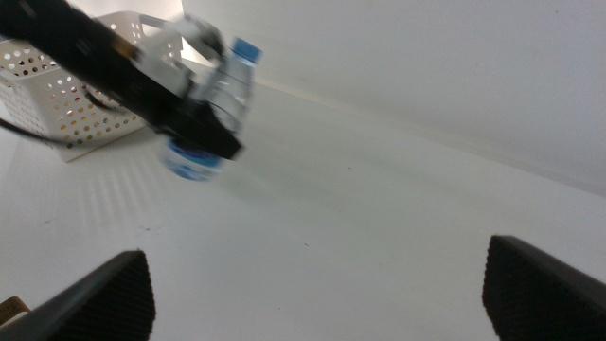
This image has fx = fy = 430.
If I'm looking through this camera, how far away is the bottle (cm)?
I'd say 46.6 centimetres.
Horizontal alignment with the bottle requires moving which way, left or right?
I'd say left.
